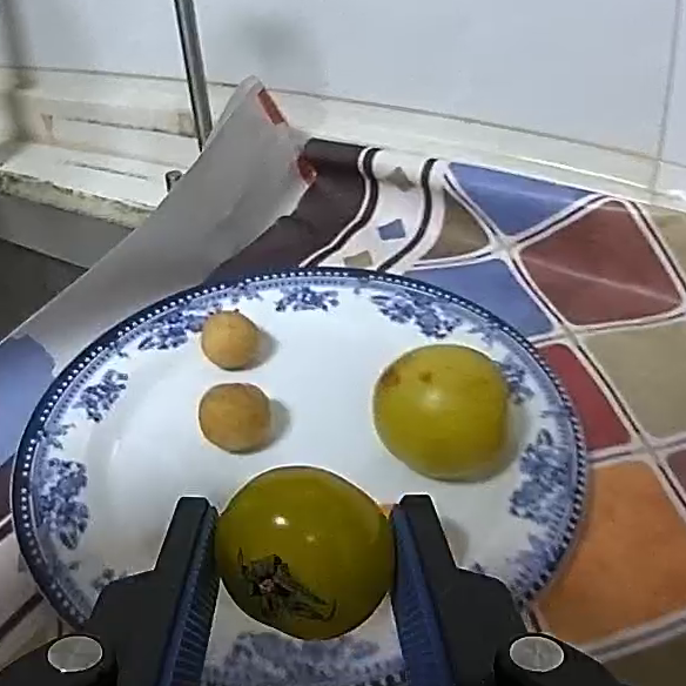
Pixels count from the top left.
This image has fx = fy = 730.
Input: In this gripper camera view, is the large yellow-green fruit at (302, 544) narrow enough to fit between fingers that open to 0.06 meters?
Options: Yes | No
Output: Yes
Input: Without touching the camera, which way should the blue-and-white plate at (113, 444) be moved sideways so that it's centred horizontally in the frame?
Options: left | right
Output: right
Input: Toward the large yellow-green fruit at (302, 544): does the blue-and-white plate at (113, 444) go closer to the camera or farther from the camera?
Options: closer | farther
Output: closer
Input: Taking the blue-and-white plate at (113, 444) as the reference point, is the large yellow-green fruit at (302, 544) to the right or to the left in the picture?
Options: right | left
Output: right
